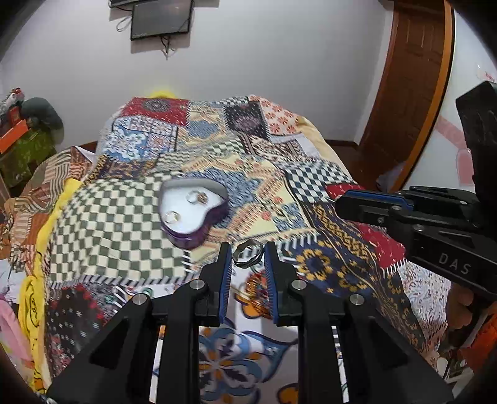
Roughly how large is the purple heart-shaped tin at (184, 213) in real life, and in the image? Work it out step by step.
Actual size ≈ 9.2 cm
Edge pixels: (158, 213), (227, 213)
Size in the image = 227 - 158 = 69 px
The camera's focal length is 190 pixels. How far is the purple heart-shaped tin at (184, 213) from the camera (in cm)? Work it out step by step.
Distance from the camera = focal length * actual size / size in the image = 190 * 9.2 / 69 = 25.3 cm
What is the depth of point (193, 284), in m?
0.079
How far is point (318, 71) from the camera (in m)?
1.300
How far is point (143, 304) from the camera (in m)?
0.064
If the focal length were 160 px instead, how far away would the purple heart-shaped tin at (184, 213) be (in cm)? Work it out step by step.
Distance from the camera = focal length * actual size / size in the image = 160 * 9.2 / 69 = 21.3 cm
